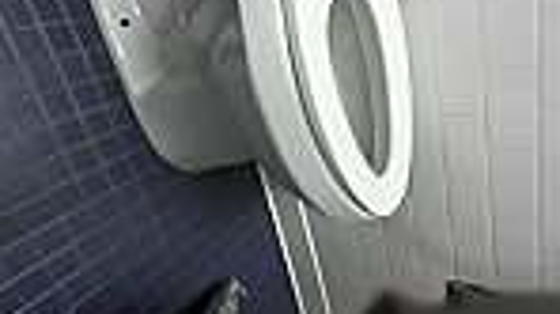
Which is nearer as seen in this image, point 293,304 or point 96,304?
point 96,304

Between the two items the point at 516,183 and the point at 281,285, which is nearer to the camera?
the point at 516,183

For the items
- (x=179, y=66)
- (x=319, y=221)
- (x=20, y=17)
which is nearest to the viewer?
(x=20, y=17)

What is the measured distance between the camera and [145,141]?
2.325 ft

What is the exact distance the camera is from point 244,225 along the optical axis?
0.948 m

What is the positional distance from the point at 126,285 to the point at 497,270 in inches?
30.31

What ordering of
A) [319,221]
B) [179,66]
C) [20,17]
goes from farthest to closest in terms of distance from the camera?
[319,221] > [179,66] > [20,17]

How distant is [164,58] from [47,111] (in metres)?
0.253

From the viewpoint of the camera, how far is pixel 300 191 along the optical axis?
49.6cm

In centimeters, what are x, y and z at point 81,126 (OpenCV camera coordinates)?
(-35.9, -5.5, 60.4)

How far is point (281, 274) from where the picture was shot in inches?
42.67

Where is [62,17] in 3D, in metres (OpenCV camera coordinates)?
(-0.381, -0.246, 0.585)

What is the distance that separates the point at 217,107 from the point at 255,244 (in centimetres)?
51.2

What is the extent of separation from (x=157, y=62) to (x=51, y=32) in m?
0.190

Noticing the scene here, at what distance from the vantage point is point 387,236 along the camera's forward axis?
85.3 centimetres

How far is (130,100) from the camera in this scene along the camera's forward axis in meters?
0.684

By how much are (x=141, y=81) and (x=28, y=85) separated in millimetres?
193

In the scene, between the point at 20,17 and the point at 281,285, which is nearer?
the point at 20,17

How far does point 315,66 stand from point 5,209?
51.2 centimetres

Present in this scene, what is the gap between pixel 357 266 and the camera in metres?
0.945

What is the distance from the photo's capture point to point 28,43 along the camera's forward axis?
540 millimetres

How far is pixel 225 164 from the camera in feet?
2.413

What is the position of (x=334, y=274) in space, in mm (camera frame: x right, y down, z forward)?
(163, 349, 1009)
